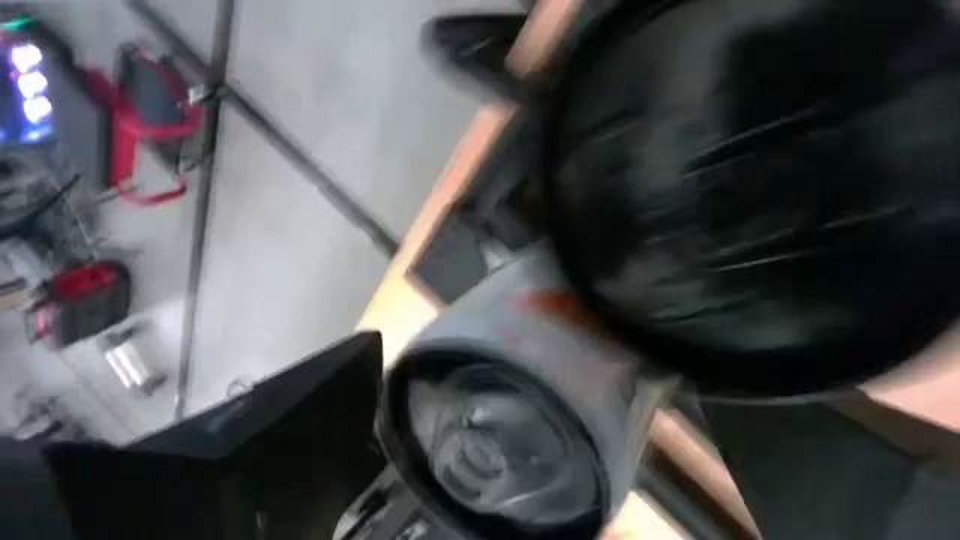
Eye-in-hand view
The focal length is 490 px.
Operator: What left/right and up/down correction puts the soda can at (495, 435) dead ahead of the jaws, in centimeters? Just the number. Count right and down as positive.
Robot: (-0.8, +0.5)
